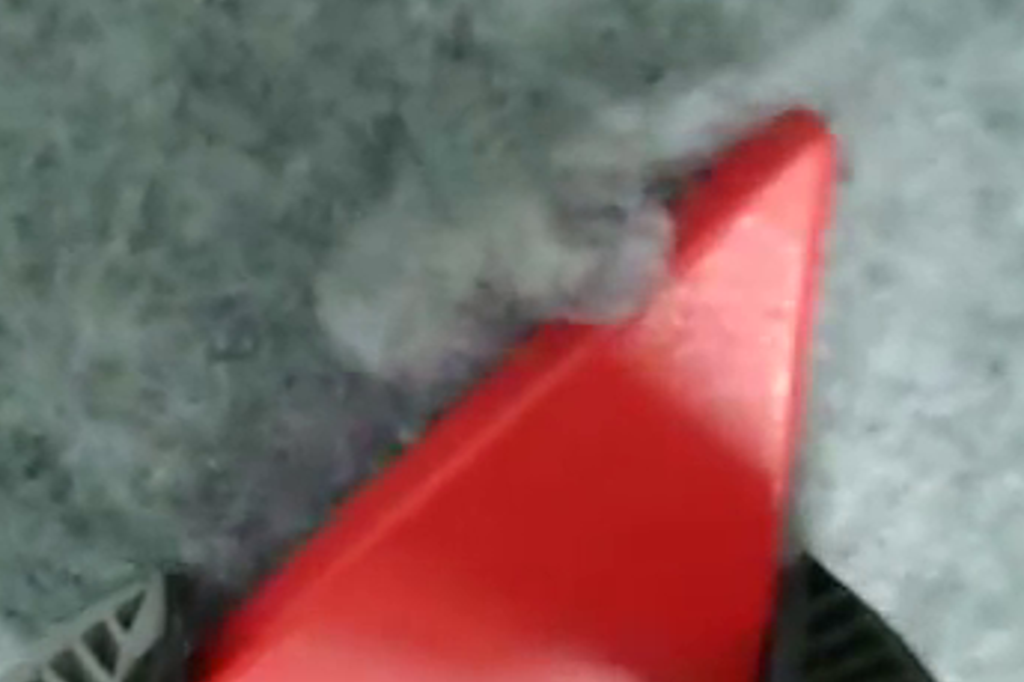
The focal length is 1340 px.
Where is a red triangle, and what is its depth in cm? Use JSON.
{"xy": [492, 680], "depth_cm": 11.7}
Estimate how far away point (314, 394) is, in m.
0.113
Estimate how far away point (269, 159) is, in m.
0.104
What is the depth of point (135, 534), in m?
0.119
